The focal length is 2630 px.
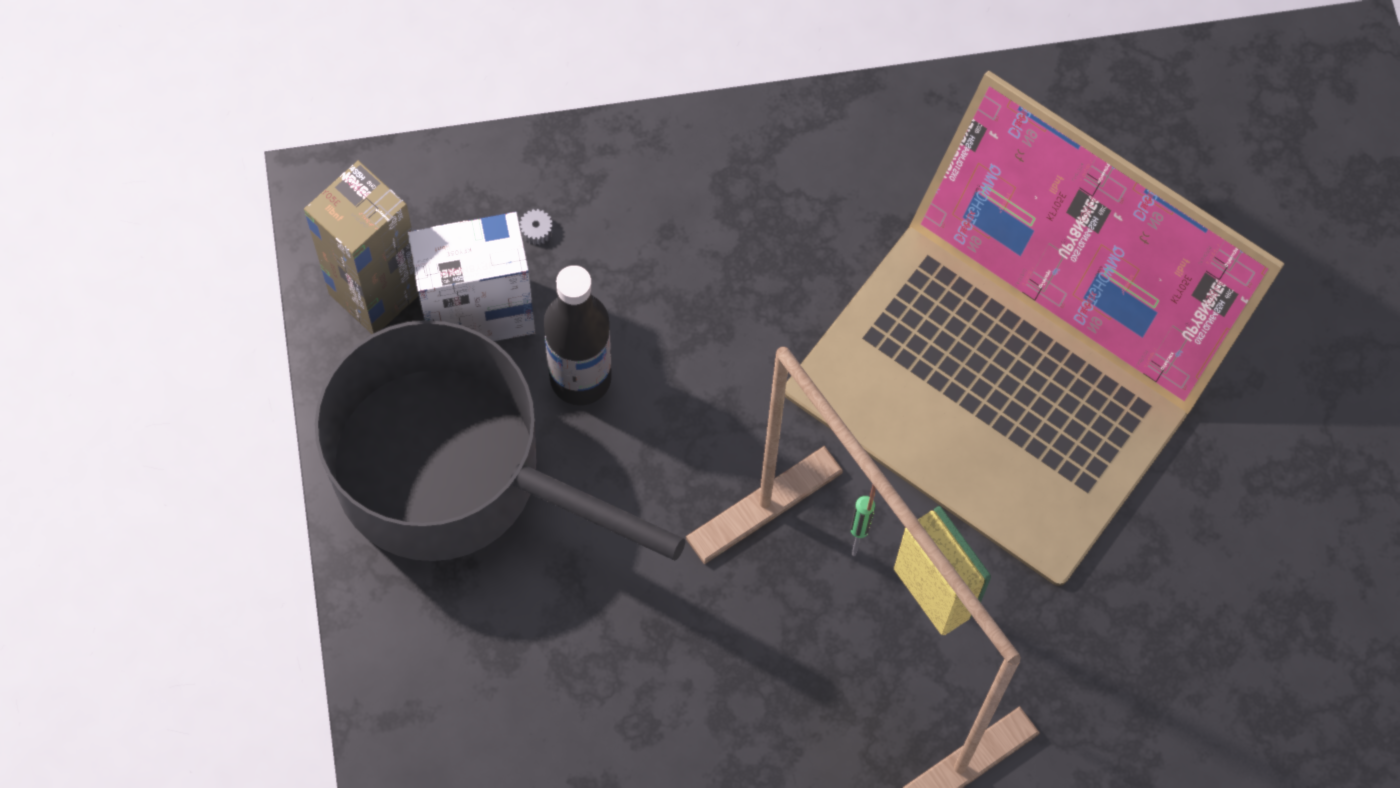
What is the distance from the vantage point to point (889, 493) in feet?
6.83

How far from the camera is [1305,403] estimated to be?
8.333ft

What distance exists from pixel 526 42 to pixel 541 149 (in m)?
1.08

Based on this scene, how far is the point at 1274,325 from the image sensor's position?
101.13 inches

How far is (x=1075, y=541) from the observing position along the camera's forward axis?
8.115 ft

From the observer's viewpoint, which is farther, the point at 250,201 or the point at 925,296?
the point at 250,201

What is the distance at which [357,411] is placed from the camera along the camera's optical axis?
2517 millimetres

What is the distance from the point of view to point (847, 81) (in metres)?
2.66

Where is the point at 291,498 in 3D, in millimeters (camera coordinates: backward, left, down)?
(-3427, 533, 136)

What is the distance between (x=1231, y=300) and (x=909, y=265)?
322 millimetres

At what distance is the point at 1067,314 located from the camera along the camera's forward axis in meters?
2.54

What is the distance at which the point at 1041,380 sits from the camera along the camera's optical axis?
2.53 meters

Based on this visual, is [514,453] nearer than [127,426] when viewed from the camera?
Yes

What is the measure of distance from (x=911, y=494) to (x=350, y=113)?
1404 mm

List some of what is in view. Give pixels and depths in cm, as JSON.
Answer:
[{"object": "sponge", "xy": [932, 579], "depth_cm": 211.1}, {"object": "bottle", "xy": [577, 340], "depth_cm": 238.6}]

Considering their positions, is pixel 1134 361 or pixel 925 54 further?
pixel 925 54

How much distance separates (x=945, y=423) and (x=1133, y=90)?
41.8 cm

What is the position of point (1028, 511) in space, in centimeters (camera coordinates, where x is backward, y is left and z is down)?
(-248.3, -31.0, 11.1)
